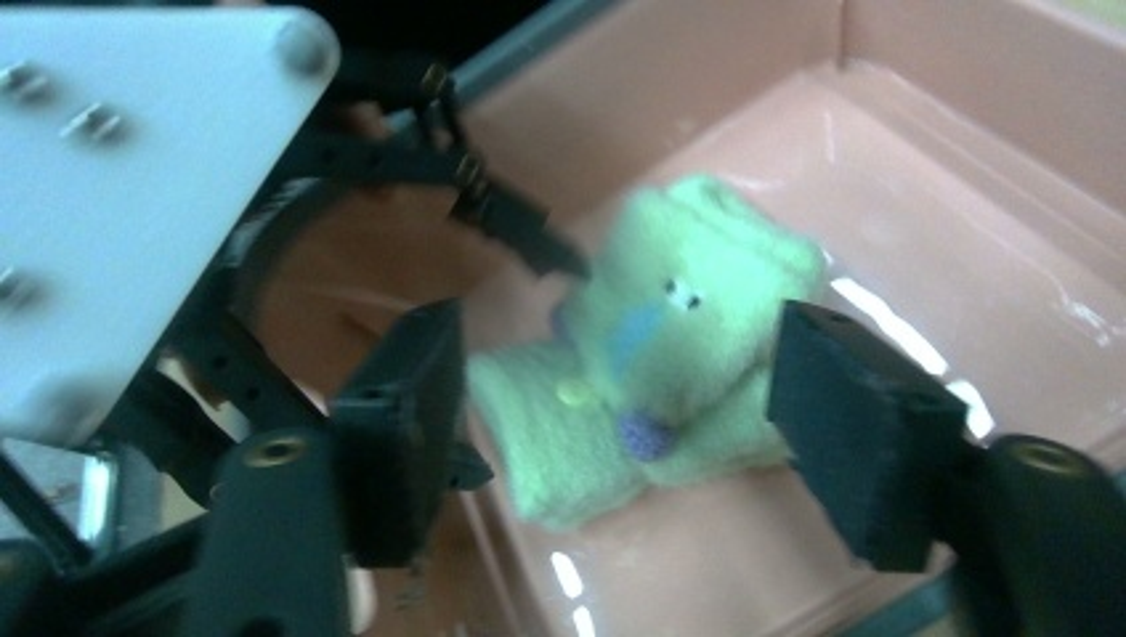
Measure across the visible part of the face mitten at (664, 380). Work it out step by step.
Actual size ≈ 8.4 cm
Endpoints: (614, 224), (696, 479)
Size in pixels = sqrt((696 - 614)^2 + (479 - 224)^2) = 268 px
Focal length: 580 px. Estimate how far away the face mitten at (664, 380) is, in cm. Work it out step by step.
Depth = focal length * actual size / size in pixels = 580 * 8.4 / 268 = 18.2 cm
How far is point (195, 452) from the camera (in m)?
0.114
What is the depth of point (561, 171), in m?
0.240
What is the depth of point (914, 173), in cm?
21.3
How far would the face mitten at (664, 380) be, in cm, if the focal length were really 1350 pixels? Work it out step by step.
Depth = focal length * actual size / size in pixels = 1350 * 8.4 / 268 = 42.3 cm
